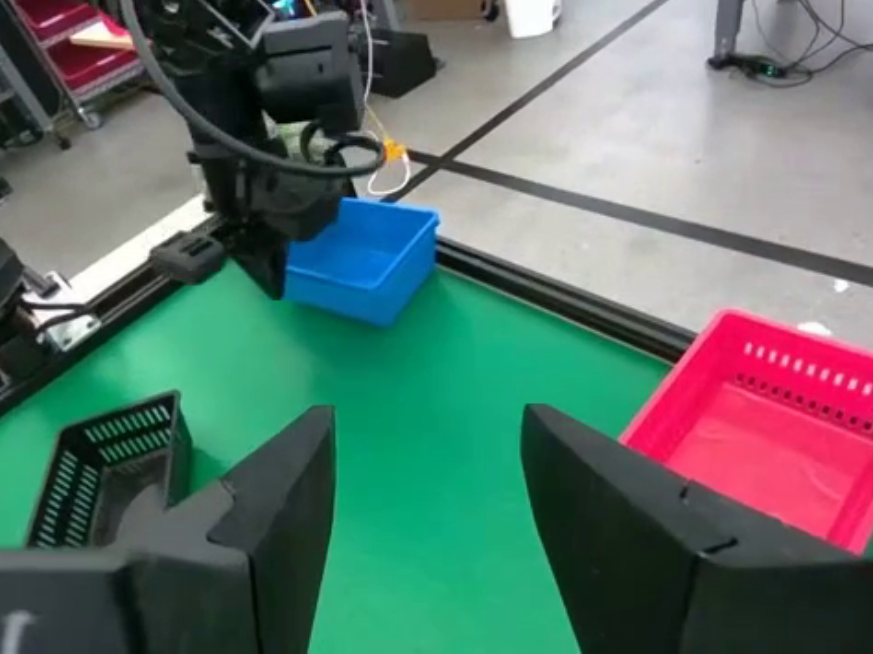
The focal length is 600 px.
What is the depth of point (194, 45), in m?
0.379
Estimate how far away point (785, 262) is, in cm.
155.0
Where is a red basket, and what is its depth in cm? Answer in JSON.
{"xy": [783, 417], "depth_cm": 37.7}
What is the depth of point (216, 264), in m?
0.437
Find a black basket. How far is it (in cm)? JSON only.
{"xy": [116, 479], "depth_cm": 51.2}
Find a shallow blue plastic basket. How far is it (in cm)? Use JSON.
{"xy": [345, 256], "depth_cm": 63.8}
